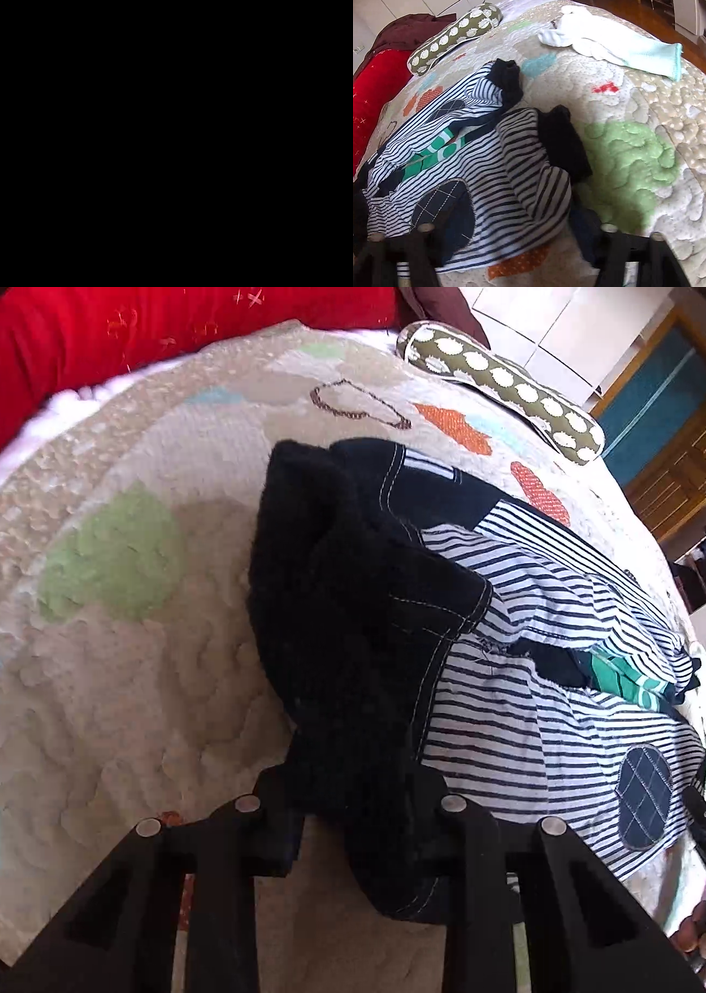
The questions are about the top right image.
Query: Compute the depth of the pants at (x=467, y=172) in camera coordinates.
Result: 163 millimetres
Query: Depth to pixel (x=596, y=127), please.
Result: 140 millimetres
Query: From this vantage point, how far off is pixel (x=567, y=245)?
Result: 101 millimetres
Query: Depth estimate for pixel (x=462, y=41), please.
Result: 512 millimetres
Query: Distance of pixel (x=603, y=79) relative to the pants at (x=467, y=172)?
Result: 163 millimetres
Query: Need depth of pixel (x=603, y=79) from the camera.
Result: 161 millimetres
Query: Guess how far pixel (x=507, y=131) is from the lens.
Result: 158 millimetres
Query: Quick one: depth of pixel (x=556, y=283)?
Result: 87 millimetres
